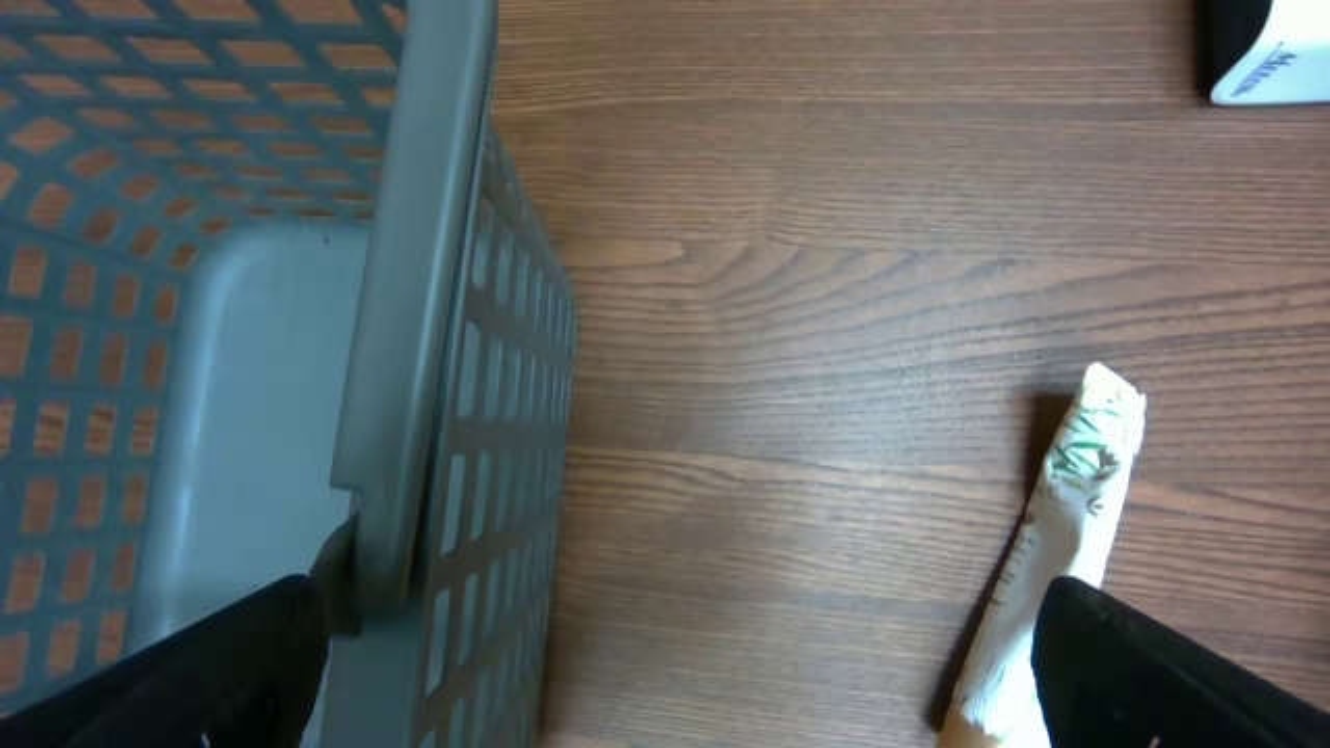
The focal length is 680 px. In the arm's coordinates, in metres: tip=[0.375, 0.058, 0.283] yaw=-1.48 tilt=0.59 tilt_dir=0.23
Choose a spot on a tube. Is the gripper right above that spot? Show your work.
Tube: at (1073, 510)
Going straight down, the gripper lands at: (714, 500)
Offset right in the picture ≈ 0.175 m
Offset up in the picture ≈ -0.001 m
Picture right, in the arm's axes = (cos(yaw), sin(yaw)) = (cos(-1.48), sin(-1.48)) = (0.091, -0.996)
Picture up, in the arm's axes = (-sin(yaw), cos(yaw)) = (0.996, 0.091)
Move = offset right × picture right + offset up × picture up = 0.175 × (0.091, -0.996) + (-0.001) × (0.996, 0.091) = (0.015, -0.174) m
Target = tip + move = (0.375, 0.058) + (0.015, -0.174) = (0.390, -0.116) m
Distance to move = √(0.015² + (-0.174)²) = 0.175 m
Lined up (within 0.02 m)? 0.175 ≥ 0.02, so no
